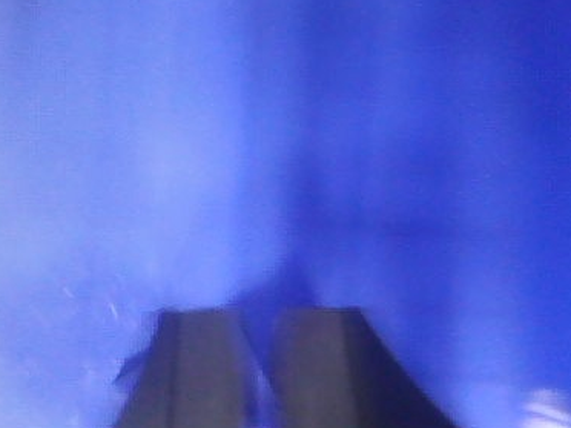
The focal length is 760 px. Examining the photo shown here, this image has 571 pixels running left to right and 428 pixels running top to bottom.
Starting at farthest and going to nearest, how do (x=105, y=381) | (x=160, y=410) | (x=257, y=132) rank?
(x=257, y=132), (x=105, y=381), (x=160, y=410)

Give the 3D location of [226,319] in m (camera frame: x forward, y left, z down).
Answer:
(0.106, 0.008, 0.015)

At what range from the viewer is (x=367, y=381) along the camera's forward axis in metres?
0.09

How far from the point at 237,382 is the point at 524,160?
0.25m

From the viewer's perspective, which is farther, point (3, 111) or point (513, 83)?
point (513, 83)

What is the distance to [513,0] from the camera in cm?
33.8

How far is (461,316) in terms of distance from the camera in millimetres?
327

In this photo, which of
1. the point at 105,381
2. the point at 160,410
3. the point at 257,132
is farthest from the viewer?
the point at 257,132

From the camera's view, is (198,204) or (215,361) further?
(198,204)

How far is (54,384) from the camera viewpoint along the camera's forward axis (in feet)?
0.97

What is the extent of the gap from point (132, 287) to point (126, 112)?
73 mm

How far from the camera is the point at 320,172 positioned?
324 mm

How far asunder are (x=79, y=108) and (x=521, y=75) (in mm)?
188

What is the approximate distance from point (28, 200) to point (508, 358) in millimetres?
210

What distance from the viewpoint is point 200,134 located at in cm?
31.9

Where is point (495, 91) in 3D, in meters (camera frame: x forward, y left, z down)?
(0.336, -0.093, -0.055)

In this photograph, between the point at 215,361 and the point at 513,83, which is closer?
the point at 215,361

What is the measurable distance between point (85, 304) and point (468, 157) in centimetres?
17.4

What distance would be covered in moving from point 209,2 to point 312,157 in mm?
82

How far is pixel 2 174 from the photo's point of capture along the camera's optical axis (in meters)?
0.30

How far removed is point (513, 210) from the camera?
0.33m

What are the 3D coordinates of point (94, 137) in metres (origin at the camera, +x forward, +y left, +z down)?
(0.311, 0.080, -0.032)

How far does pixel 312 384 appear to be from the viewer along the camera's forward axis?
0.284ft
